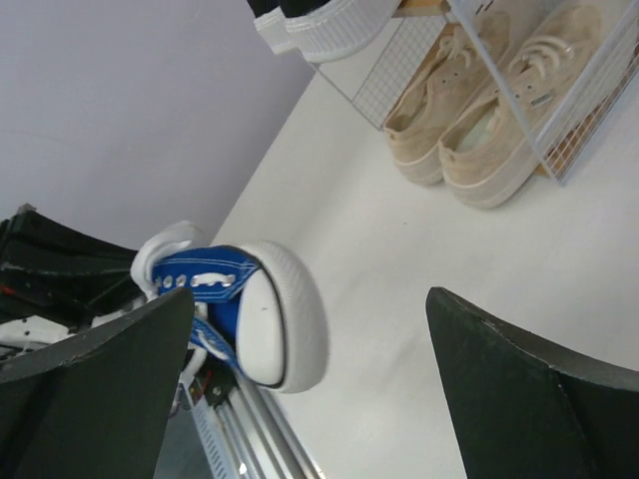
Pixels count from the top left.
The Euclidean distance from the gripper fingertips to the white sole at 333,32 is 7.8 inches.
The lateral correction needed for the shelved blue shoe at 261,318 is to the left.
In the pointing direction, the distance still to close between the jaws and the shelved blue shoe is 1.3 inches.
